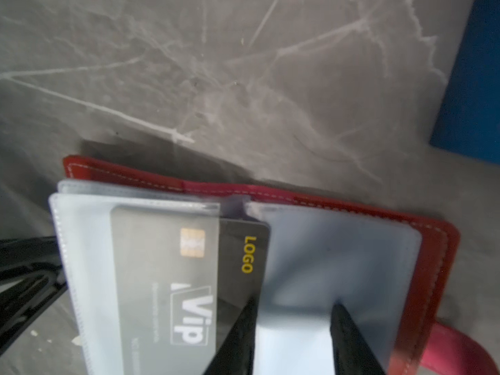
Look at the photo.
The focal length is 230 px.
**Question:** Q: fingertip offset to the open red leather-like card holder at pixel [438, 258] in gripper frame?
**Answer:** right: 55mm, then up: 30mm, then forward: 1mm

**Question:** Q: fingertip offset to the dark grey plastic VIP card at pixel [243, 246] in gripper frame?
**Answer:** left: 15mm, then up: 34mm, then forward: 3mm

